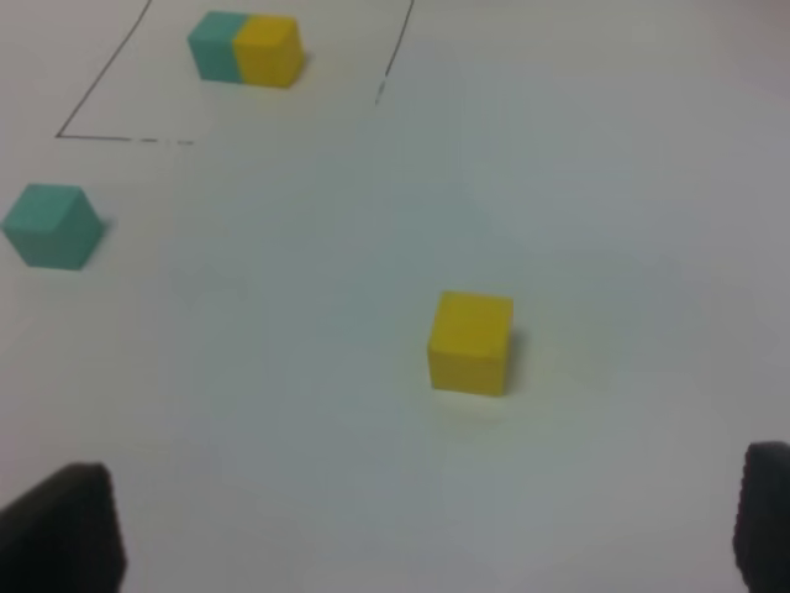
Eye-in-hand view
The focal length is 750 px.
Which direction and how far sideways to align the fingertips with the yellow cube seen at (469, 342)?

Maybe 1.7 inches right.

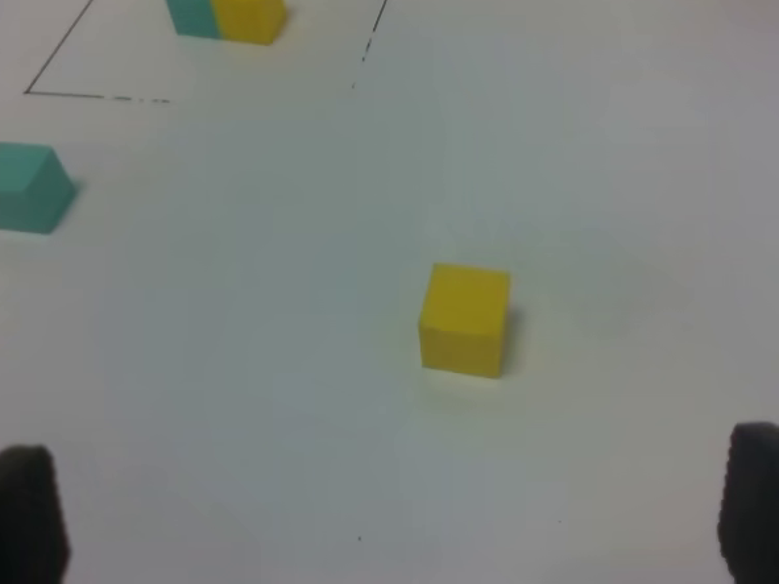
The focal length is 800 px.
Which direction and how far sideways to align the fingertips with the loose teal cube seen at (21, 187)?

Maybe 7.4 inches left.

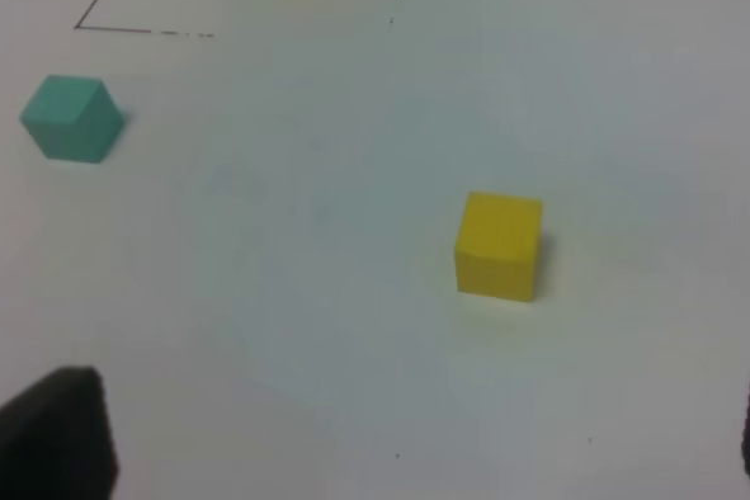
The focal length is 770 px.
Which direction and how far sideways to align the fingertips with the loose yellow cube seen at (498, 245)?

Maybe 2.2 inches right.

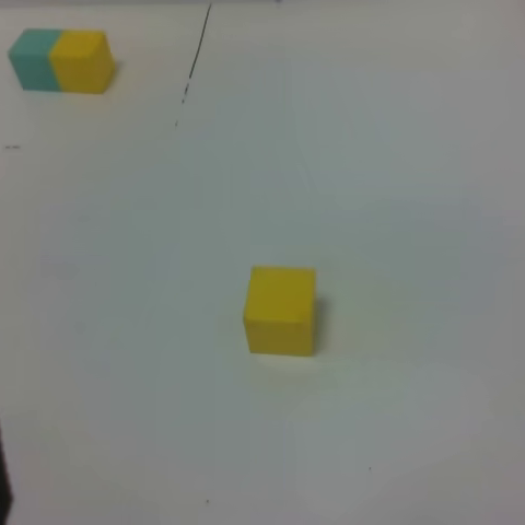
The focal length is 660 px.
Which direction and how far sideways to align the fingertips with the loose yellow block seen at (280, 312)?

Maybe 0.8 inches right.

